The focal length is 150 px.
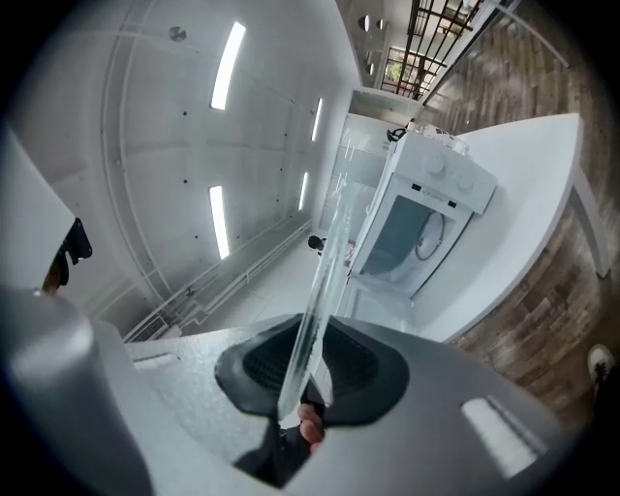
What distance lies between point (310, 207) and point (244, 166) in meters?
2.717

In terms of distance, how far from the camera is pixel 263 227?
12.690 feet

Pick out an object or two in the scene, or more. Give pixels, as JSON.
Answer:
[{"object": "plate", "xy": [325, 280]}]

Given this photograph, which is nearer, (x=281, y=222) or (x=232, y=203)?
(x=232, y=203)

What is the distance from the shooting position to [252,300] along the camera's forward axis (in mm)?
2720

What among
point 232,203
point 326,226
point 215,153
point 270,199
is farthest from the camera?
point 326,226

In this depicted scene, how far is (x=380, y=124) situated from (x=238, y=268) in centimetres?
492.3

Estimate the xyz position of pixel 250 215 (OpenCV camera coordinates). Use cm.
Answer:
(-148.2, -66.2, 324.9)

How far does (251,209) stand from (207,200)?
1.143m

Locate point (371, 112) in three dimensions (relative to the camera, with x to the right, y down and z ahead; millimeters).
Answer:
(1642, -3712, 3162)

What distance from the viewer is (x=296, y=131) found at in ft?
10.765

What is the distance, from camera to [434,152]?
0.597 feet

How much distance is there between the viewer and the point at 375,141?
3.255 metres

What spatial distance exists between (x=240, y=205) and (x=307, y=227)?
2497mm

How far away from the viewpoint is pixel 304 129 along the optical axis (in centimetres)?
349.0

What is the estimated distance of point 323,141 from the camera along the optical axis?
12.248 feet

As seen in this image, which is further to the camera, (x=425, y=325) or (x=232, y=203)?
(x=232, y=203)

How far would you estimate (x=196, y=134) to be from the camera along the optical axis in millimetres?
1460
